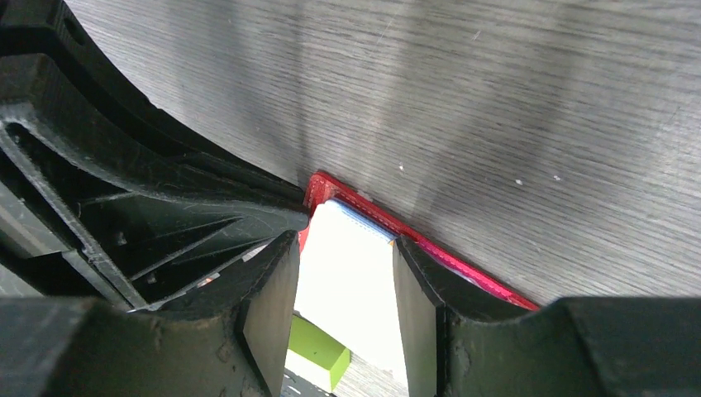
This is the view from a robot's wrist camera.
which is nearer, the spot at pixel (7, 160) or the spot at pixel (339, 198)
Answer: The spot at pixel (7, 160)
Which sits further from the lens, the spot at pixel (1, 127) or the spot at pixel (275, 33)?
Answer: The spot at pixel (275, 33)
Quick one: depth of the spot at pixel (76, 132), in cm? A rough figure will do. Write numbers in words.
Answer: Nine centimetres
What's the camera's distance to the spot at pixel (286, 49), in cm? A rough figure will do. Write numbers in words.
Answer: Fifteen centimetres
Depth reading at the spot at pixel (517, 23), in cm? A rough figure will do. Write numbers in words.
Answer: Ten centimetres
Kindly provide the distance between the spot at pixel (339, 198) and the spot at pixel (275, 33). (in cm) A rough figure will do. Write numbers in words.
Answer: Eight centimetres
